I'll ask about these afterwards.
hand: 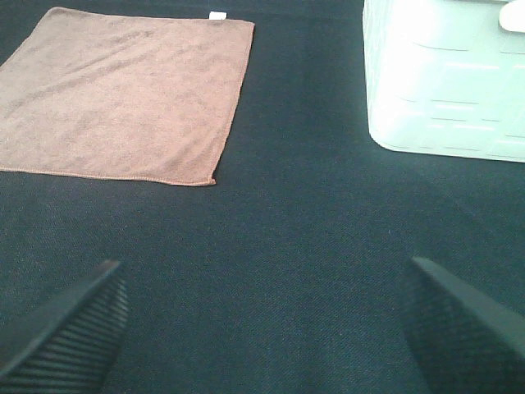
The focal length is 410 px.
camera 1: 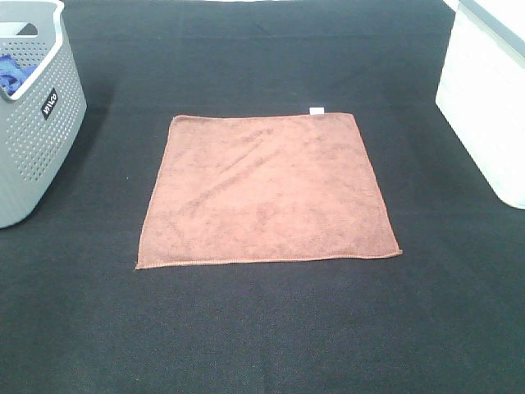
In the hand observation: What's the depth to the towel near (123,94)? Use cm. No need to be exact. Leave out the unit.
52

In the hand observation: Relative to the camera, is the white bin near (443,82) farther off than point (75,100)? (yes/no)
No.

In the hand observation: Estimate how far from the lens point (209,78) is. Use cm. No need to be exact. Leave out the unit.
54

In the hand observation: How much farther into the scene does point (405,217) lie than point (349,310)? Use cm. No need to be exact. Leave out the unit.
6

